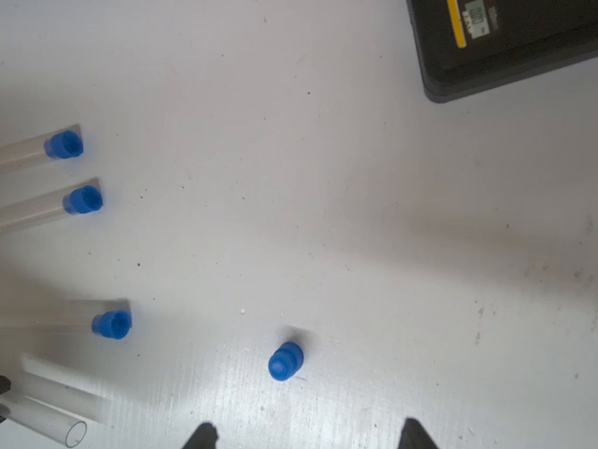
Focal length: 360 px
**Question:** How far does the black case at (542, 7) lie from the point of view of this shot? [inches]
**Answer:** Depth: 6.0 inches.

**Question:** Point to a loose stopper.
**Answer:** (284, 362)

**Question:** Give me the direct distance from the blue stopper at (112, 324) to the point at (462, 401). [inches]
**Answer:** Just about 8.1 inches.

